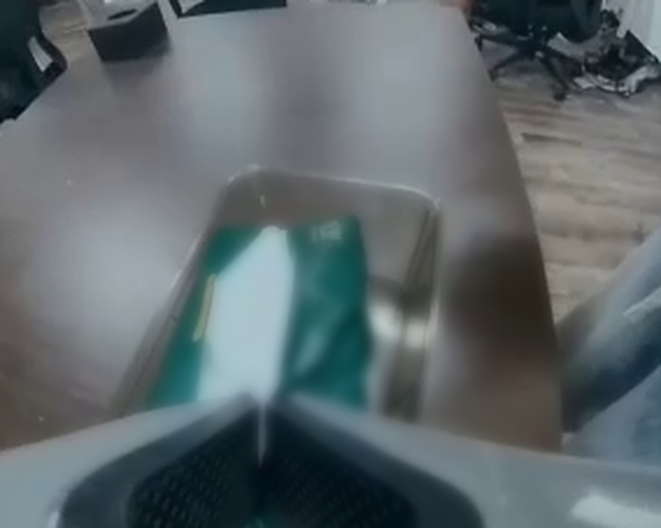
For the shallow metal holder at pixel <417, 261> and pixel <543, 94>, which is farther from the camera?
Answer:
pixel <543, 94>
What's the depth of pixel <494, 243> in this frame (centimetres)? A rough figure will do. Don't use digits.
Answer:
thirty centimetres
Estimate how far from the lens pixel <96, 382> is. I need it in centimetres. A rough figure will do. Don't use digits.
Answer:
twenty-five centimetres
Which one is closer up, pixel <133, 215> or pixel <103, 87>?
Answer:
pixel <133, 215>
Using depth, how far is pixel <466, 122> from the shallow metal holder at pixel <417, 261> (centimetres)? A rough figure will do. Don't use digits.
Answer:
twenty centimetres
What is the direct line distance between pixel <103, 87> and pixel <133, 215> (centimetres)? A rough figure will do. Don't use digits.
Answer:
thirty-five centimetres
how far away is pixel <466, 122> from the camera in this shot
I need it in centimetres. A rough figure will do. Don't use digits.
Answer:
thirty-eight centimetres
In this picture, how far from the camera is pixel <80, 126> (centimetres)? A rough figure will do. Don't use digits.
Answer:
forty-three centimetres
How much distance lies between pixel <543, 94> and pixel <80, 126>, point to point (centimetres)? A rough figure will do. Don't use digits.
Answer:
two hundred twelve centimetres
